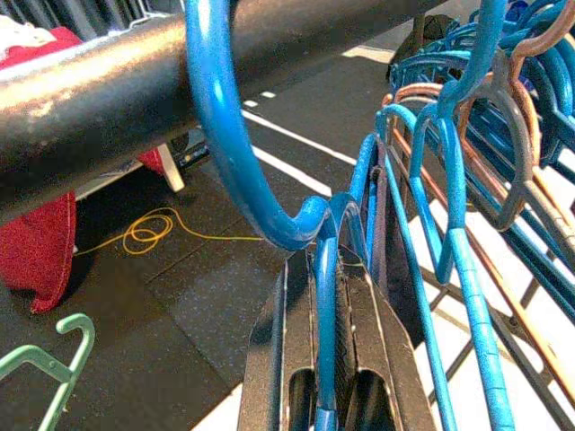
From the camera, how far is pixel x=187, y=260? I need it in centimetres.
121.1 centimetres
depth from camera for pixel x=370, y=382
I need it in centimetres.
6.5 centimetres
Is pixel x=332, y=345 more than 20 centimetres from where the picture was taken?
no
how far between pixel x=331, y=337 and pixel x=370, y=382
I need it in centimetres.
1.2 centimetres
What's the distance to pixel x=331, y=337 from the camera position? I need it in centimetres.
7.4 centimetres
